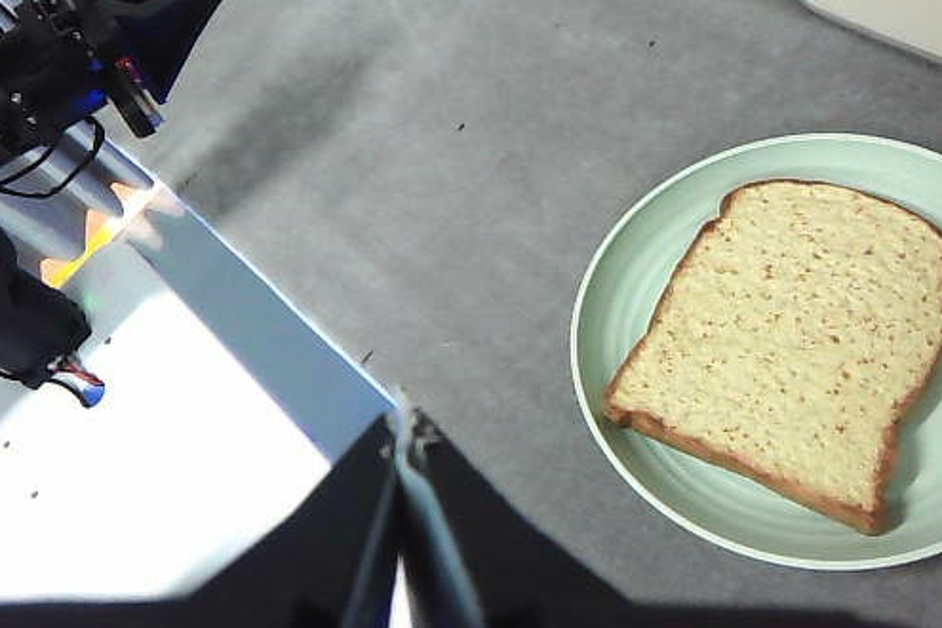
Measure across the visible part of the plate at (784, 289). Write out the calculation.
Actual span ≈ 19.2 cm
Edges: (784, 137), (784, 564)
Span in the image = 564 - 137 = 427 px
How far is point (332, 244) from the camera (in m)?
0.526
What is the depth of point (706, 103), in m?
0.461
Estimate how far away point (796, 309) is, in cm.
37.0
